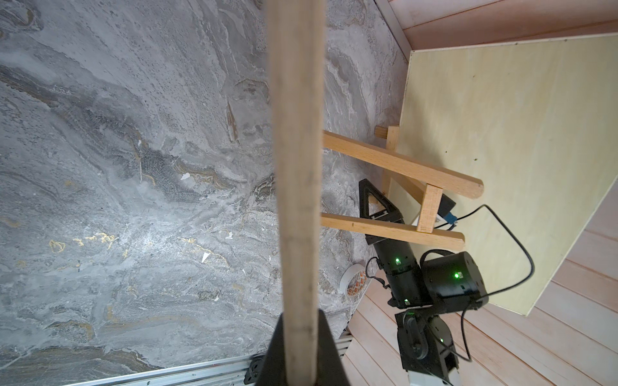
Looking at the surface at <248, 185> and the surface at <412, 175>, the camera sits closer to the surface at <412, 175>.
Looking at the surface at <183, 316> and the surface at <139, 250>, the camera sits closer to the surface at <139, 250>.
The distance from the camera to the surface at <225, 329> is 17.0in.
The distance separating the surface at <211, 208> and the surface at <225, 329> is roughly 9.9in.
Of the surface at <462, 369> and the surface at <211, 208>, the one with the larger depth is the surface at <462, 369>.
